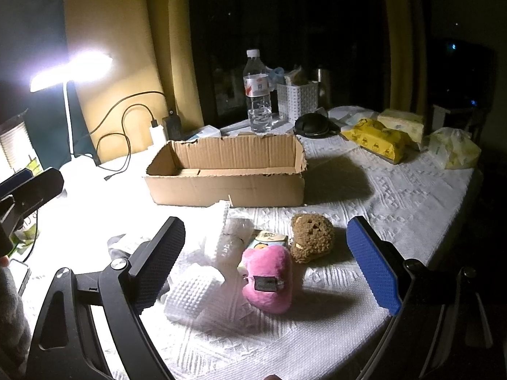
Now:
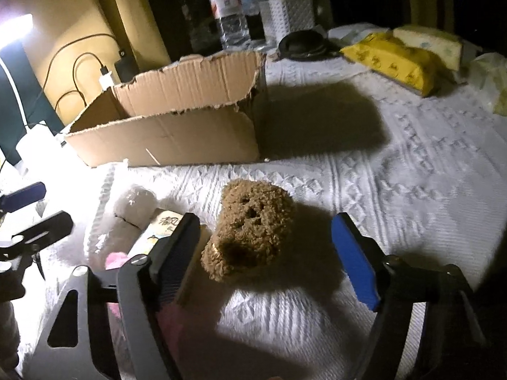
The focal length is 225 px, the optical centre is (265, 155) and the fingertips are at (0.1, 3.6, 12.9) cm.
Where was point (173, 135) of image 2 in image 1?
[255, 188]
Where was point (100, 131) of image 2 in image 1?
[194, 179]
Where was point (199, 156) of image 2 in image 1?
[265, 202]
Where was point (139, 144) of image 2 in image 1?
[224, 192]
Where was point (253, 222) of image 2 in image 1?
[317, 230]
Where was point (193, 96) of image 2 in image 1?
[244, 161]
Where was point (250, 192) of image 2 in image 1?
[311, 218]
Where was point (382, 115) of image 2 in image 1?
[368, 178]
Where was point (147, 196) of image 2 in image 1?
[249, 223]
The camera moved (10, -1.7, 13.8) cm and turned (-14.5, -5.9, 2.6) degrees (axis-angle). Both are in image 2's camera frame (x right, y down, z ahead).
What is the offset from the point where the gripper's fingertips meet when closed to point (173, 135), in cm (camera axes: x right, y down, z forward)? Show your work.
Match in image 1: (255, 188)
Lens distortion: small
Without the rotation = (255, 188) rotated by (14.5, 5.9, -2.6) degrees = (279, 131)
Disparity in x = 279 - 173 = 106 px
Pixels from centre = 279 - 265 = 14 px
Depth = (focal length × move right - pixels from centre × move ahead) / disparity = (225 × 10 - 14 × 13.8) / 106 = (2250 - 193.2) / 106 = 2056.8 / 106 = 19.4 cm
Right of the camera ≈ -8.6 cm
Down from the camera ≈ -1.8 cm
From the fingertips = (right, down, depth) - fingertips = (-8.6, -1.8, 19.4) - (0.1, 3.6, 12.9) = (-8.7, -5.4, 6.5) cm
Between the fingers? no
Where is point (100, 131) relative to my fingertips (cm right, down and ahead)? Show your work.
Match in image 1: (194, 179)
Lens distortion: too large to triangulate
Depth ≈ 18.4 cm
Right of the camera ≈ -17.1 cm
Down from the camera ≈ -2.5 cm
From the fingertips = (right, down, depth) - fingertips = (-17.1, -2.5, 18.4) - (0.1, 3.6, 12.9) = (-17.2, -6.1, 5.5) cm
Between the fingers? no
